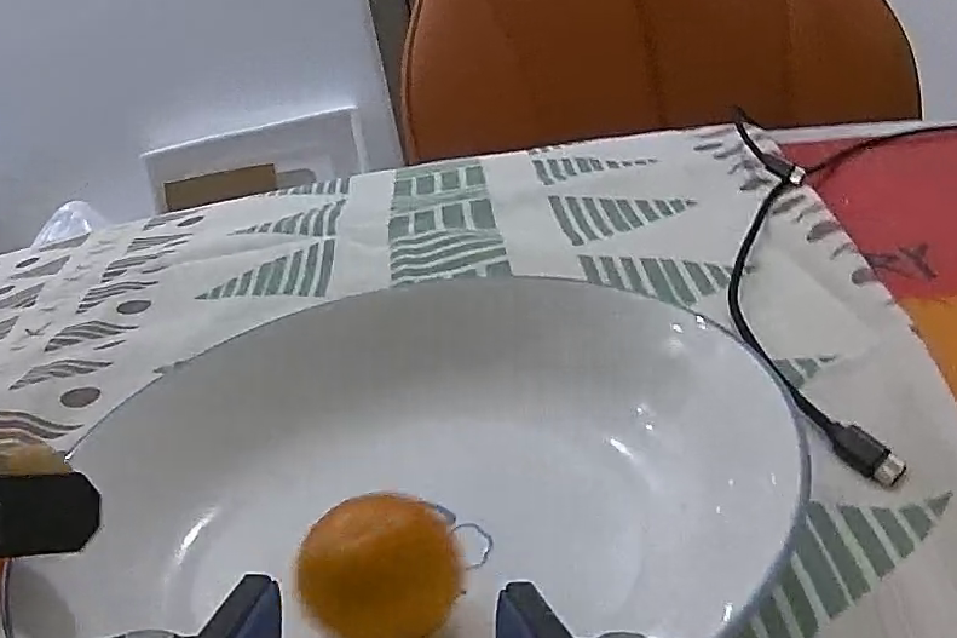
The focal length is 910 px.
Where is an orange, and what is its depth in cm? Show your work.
Pixel: (381, 572)
Edges: (309, 529), (453, 610)
Span in pixels = √((453 - 309)² + (610 - 529)²) = 165 px
Physical span ≈ 3.6 cm
Distance from the camera = focal length × physical span / span in pixels = 910 × 3.6 / 165 = 19.9 cm
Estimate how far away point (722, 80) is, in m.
0.763
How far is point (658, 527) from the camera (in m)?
0.221
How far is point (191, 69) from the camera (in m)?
1.733
